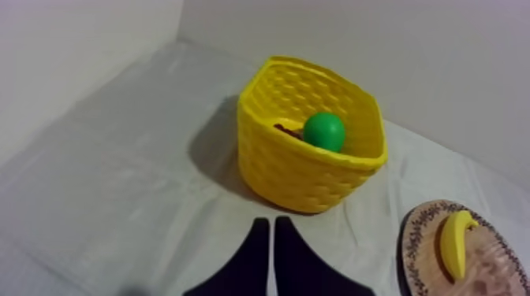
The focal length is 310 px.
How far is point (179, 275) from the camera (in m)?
0.28
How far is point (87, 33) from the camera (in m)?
0.41
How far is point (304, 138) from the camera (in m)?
0.47
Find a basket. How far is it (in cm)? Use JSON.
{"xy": [307, 153], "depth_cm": 31.1}
